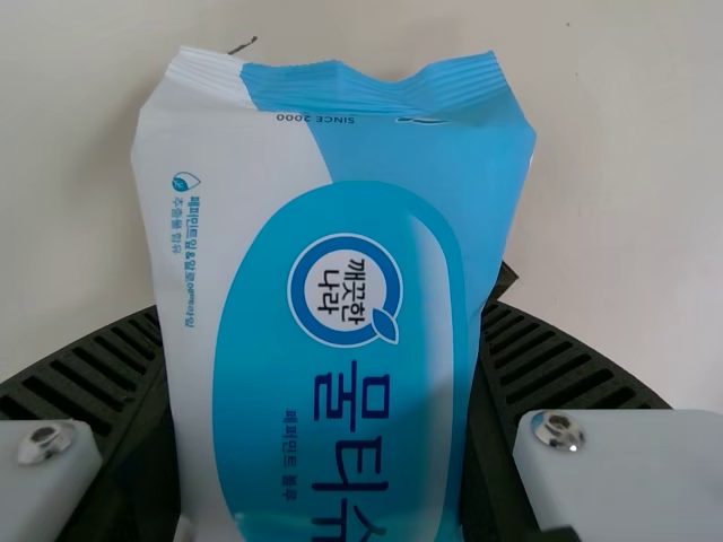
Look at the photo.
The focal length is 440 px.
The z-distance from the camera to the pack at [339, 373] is 8 cm.
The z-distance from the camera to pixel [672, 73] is 14 cm.
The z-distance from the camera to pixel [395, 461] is 8 cm.
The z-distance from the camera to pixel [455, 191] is 8 cm.
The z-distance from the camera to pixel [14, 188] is 13 cm.
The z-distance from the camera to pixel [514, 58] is 14 cm.
